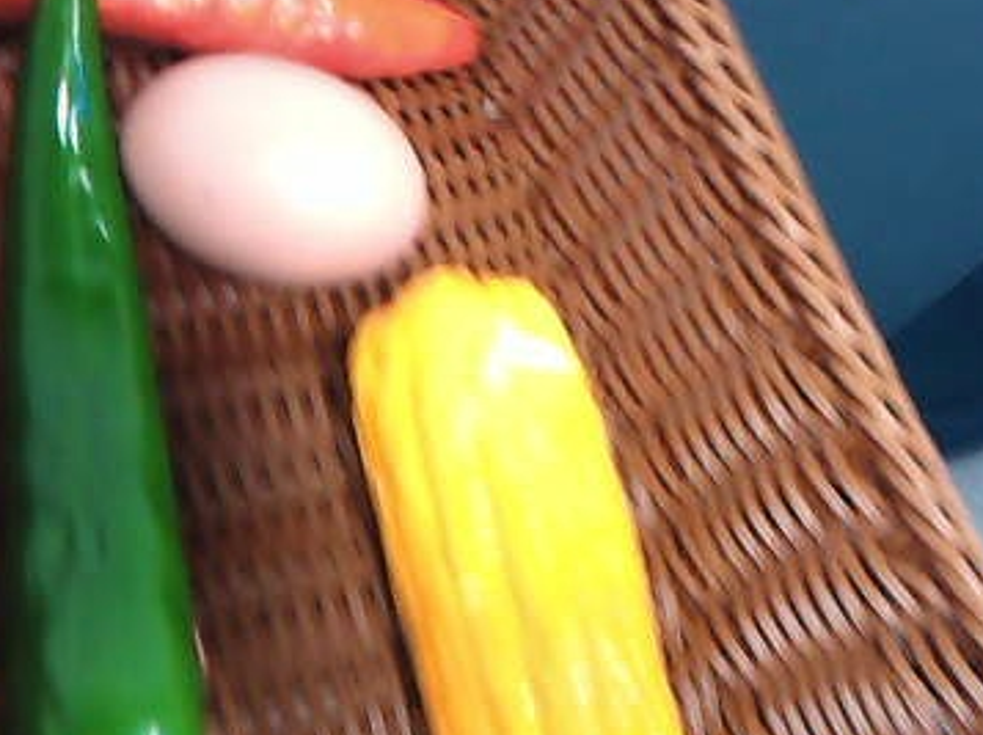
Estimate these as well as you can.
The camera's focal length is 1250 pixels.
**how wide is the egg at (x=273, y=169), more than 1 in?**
Yes

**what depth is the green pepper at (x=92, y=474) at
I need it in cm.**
About 22.3 cm

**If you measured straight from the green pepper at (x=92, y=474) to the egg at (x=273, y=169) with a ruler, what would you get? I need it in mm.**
About 69 mm

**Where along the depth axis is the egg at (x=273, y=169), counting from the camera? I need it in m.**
About 0.242 m

